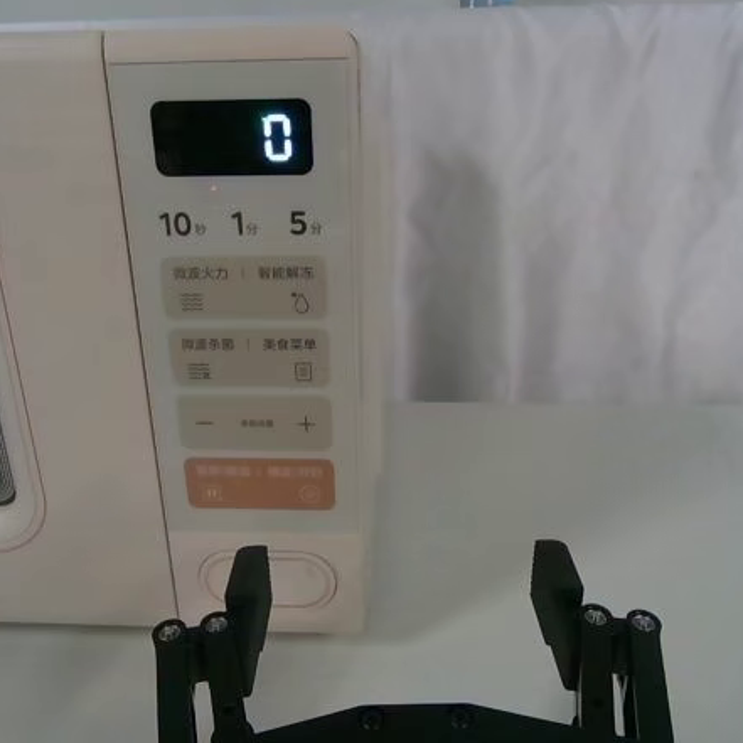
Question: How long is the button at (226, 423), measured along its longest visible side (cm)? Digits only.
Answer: 5.8

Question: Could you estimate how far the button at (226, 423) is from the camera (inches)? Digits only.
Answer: 9.9

